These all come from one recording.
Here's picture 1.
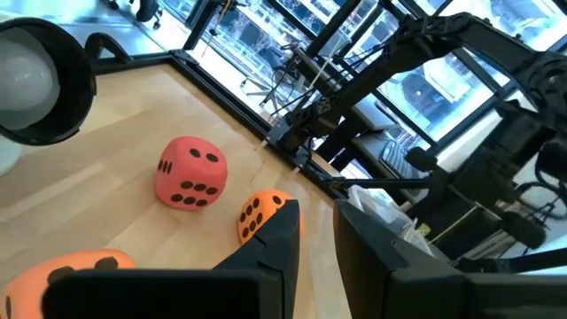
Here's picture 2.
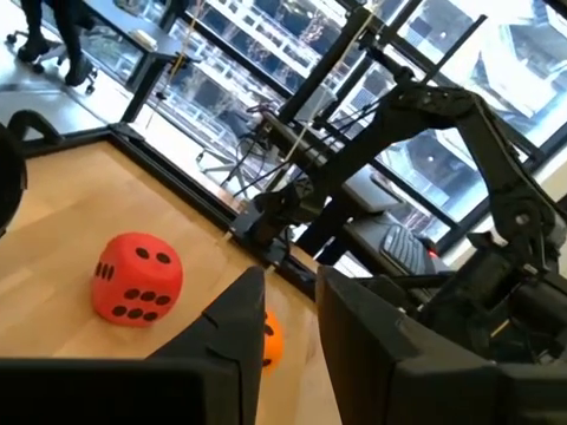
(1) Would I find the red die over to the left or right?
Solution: left
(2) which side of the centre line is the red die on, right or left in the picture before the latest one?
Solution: left
